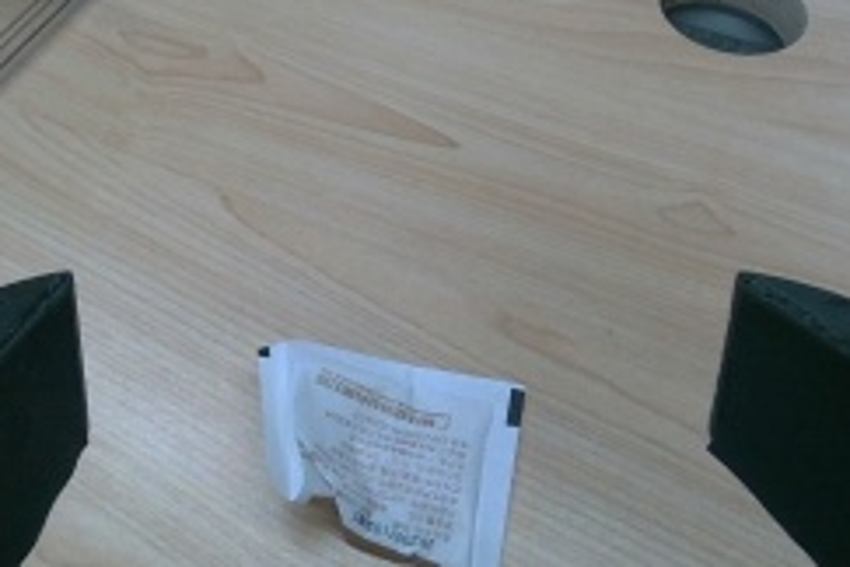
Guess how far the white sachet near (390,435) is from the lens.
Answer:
7.3 in.
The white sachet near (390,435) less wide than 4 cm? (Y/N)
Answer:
N.
